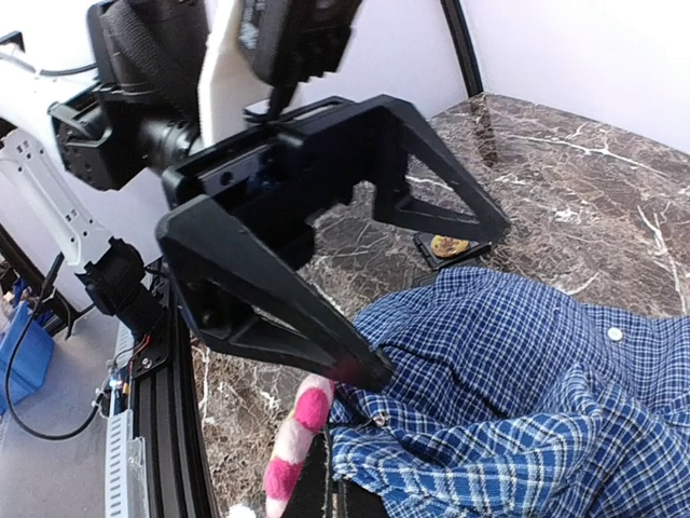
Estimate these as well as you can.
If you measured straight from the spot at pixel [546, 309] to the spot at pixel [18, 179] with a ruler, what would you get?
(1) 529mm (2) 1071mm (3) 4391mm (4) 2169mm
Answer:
(1) 529mm
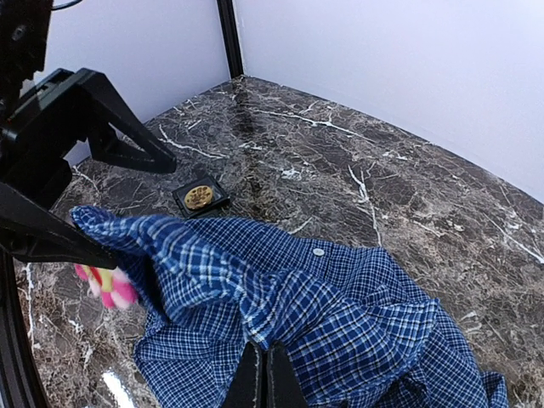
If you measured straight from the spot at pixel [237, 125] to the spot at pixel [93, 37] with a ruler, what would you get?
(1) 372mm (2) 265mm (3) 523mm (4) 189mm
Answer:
(1) 372mm
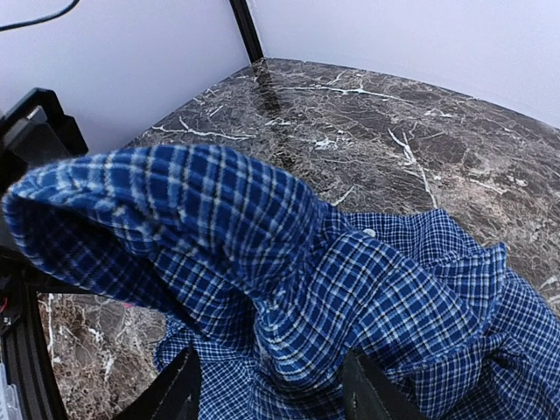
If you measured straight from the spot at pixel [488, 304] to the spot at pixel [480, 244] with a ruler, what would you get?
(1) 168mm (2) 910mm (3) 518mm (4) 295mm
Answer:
(1) 168mm
